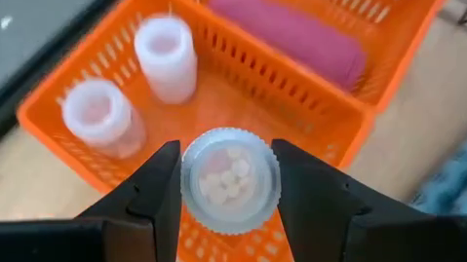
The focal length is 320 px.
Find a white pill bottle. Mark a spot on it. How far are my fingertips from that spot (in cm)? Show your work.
Where the fingertips would meet: at (226, 150), depth ≈ 11.0 cm
White pill bottle: at (229, 181), depth ≈ 9.3 cm
Ahead = object depth - fingertip depth = 9.3 - 11.0 = -1.7 cm
Right of the fingertips ≈ -0.1 cm
Down from the fingertips ≈ 0.6 cm
Straight-line distance = √(ahead² + right² + down²) = √((-1.7)² + (-0.1)² + 0.6²) = 1.8 cm
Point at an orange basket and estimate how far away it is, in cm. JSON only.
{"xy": [390, 5], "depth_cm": 22.3}
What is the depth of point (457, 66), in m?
0.238
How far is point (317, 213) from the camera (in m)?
0.071
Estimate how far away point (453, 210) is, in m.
0.189
